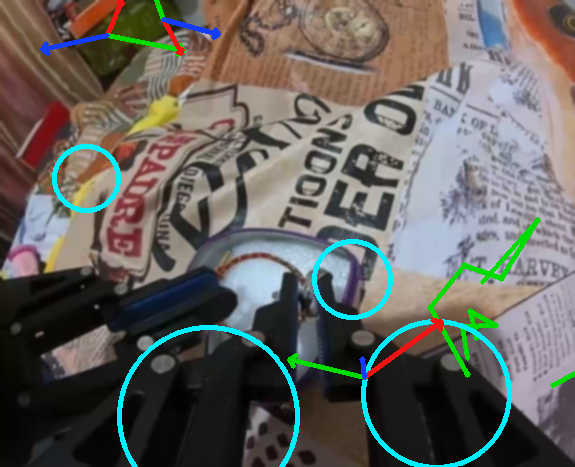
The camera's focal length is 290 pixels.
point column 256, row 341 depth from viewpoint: 3 in
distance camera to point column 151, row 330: 4 in
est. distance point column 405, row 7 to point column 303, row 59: 8 in
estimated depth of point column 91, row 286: 5 in
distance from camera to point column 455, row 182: 7 in
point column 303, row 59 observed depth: 13 in
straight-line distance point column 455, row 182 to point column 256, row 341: 6 in
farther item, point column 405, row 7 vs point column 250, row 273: Point column 405, row 7
